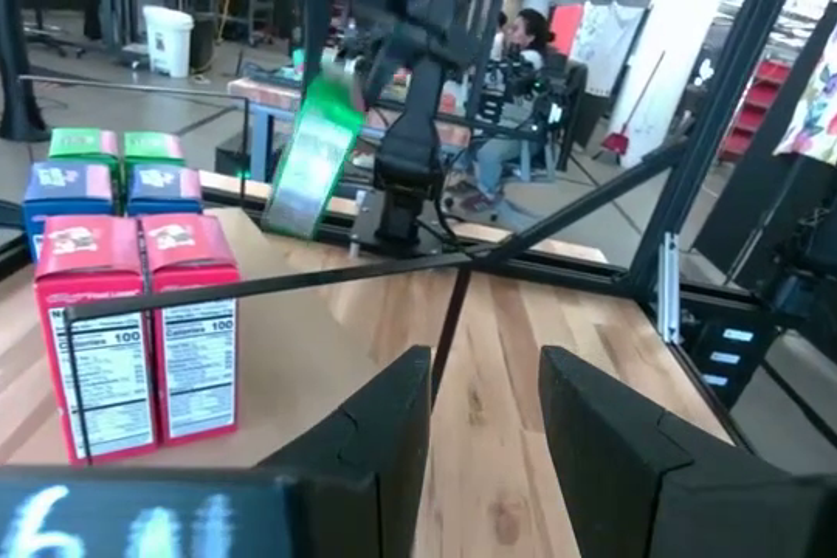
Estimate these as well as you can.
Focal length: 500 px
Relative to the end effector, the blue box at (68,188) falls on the left.
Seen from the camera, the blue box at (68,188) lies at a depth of 29.2 centimetres.
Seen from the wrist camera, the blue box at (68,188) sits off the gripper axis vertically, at 0.8 centimetres up.
